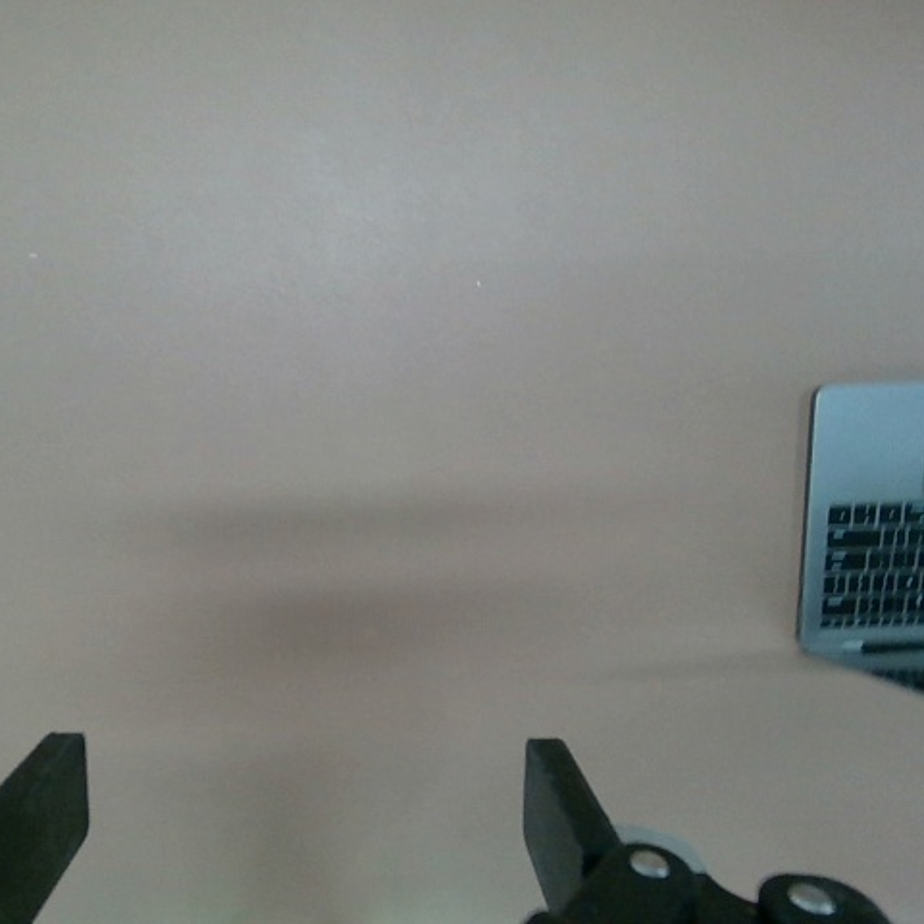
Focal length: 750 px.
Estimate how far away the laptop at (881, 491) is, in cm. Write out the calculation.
Physical size: about 23.3 cm
Opposite edges: (881, 384), (881, 676)
Size in the image = 676 - 384 = 292 px
Depth = focal length * physical size / size in the image = 750 * 23.3 / 292 = 59.8 cm
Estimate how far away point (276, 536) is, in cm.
58.4
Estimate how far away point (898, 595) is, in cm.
57.9
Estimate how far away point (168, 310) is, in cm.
55.5
